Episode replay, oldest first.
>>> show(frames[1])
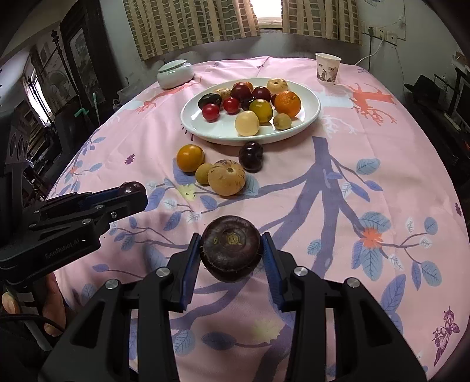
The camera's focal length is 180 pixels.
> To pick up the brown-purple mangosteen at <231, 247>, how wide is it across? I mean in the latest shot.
Approximately 3.6 cm.
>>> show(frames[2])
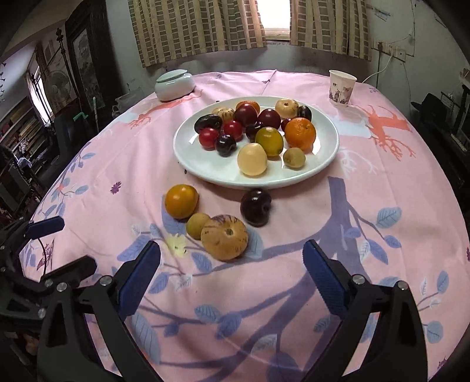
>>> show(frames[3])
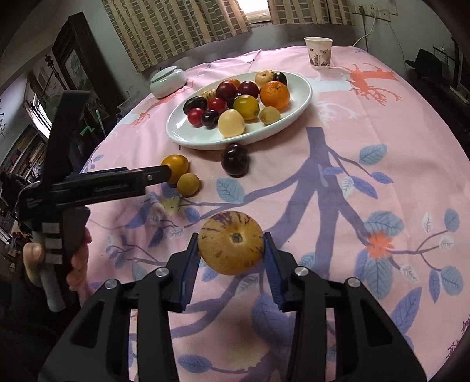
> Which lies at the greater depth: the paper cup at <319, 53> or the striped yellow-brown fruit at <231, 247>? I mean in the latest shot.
The paper cup.
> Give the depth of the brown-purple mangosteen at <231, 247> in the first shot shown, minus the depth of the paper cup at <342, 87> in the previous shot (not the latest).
-20.9 cm.
